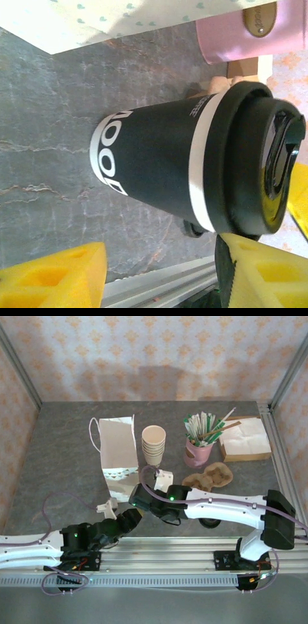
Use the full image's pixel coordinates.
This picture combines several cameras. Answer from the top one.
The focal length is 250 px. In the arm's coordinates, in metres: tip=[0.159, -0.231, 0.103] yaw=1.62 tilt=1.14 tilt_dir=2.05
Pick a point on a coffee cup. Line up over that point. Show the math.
Coffee cup: pixel (160, 167)
Going straight down, the gripper lands at: (10, 215)
Offset right in the image ≈ 0.039 m
Offset up in the image ≈ 0.025 m
Image right, in the arm's axes = (cos(yaw), sin(yaw)) = (cos(1.62), sin(1.62)) = (-0.049, 0.999)
Image up, in the arm's axes = (-sin(yaw), cos(yaw)) = (-0.999, -0.049)
Move = offset right × image right + offset up × image up = 0.039 × (-0.049, 0.999) + 0.025 × (-0.999, -0.049) = (-0.027, 0.038) m
New position = tip + move = (0.159, -0.231) + (-0.027, 0.038) = (0.132, -0.193) m
Length of the move = √((-0.027)² + 0.038²) = 0.047 m
Already lined up (within 0.02 m)? 0.047 ≥ 0.02, so no
